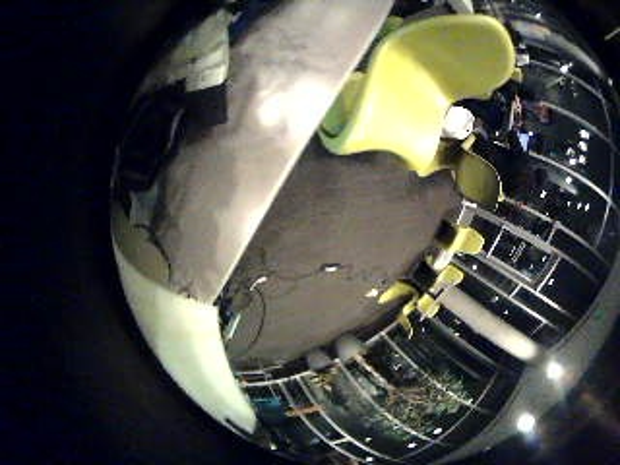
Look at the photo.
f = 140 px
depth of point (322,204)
roughly 941 mm
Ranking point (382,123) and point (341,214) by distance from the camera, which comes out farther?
point (341,214)
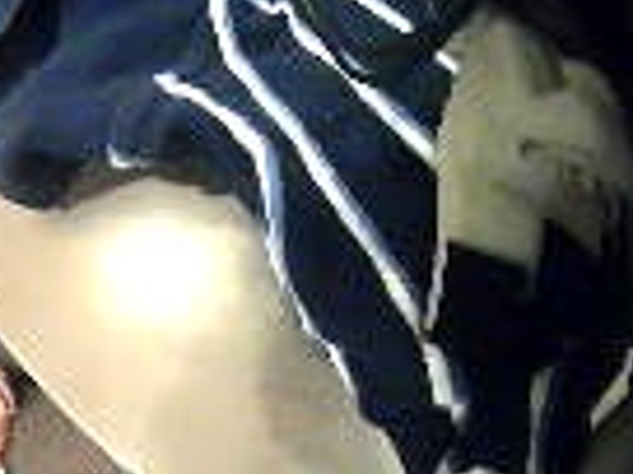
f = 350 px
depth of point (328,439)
roughly 142 mm
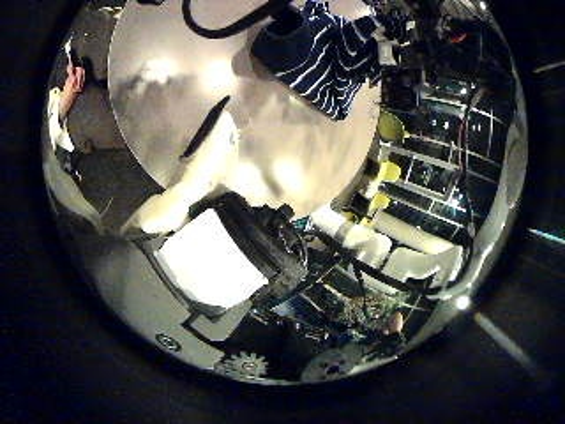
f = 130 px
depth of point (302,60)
roughly 173 mm
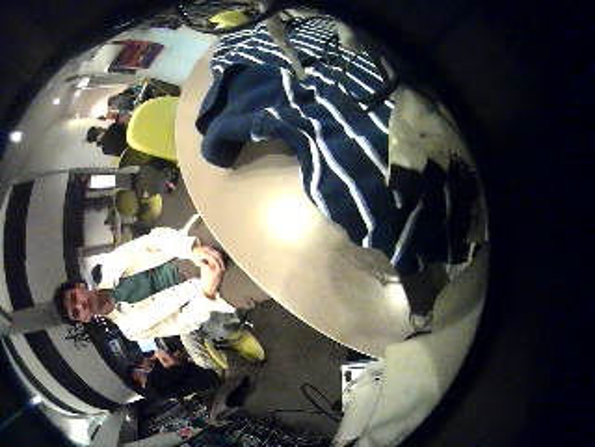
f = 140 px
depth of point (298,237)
roughly 126 mm
